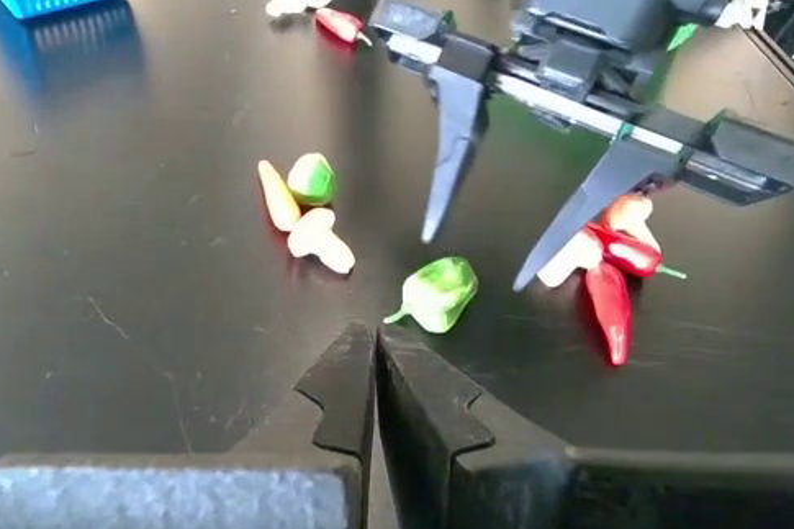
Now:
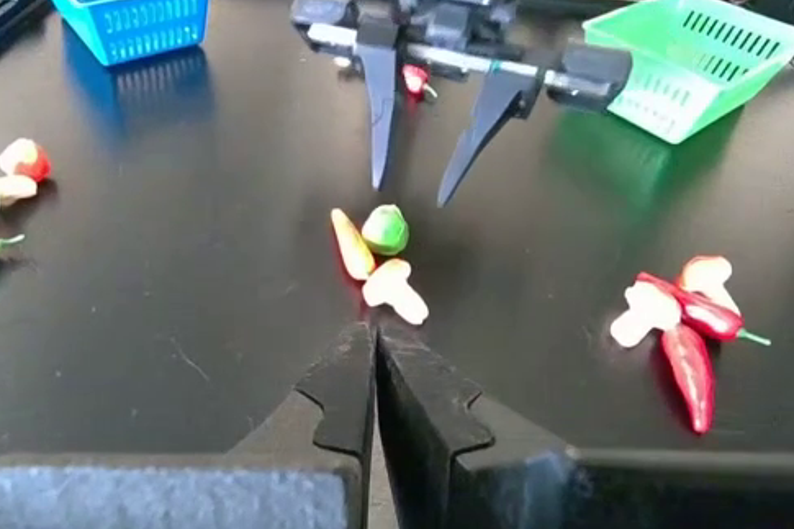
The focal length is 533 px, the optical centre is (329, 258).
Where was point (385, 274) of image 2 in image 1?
[310, 223]
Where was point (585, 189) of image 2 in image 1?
[518, 134]
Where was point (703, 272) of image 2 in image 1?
[626, 211]
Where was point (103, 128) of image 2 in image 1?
[18, 85]
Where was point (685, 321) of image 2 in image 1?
[607, 260]
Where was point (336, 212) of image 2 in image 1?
[263, 163]
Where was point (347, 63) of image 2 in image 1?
[281, 12]
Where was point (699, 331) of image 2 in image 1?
[621, 269]
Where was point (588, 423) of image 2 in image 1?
[511, 362]
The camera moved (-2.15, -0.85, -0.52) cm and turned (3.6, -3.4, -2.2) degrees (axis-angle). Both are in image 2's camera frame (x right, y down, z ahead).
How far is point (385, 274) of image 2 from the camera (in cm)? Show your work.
Same point in image 1: (310, 223)
Lens distortion: small
Without the rotation = (310, 223) rotated by (-3.6, 3.4, 2.2) degrees = (342, 256)
Shift in x = 342 − 385 = -43 px
Pixels from centre = 342 − 329 = 13 px
Depth = (focal length × move right − pixels from centre × move ahead) ÷ shift = (533 × (-2.15) − 13 × (-0.52)) ÷ (-43) = (-1145.95 − (-6.76)) ÷ (-43) = -1139.19 ÷ (-43) = 26.5 cm
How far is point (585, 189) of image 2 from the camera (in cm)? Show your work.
Same point in image 1: (518, 134)
Lens distortion: small
Without the rotation = (518, 134) rotated by (-3.6, 3.4, 2.2) degrees = (556, 174)
Shift in x = 556 − 585 = -29 px
Pixels from centre = 556 − 329 = 227 px
Depth = (focal length × move right − pixels from centre × move ahead) ÷ shift = (533 × (-2.15) − 227 × (-0.52)) ÷ (-29) = (-1145.95 − (-118.04)) ÷ (-29) = -1027.91 ÷ (-29) = 35.4 cm
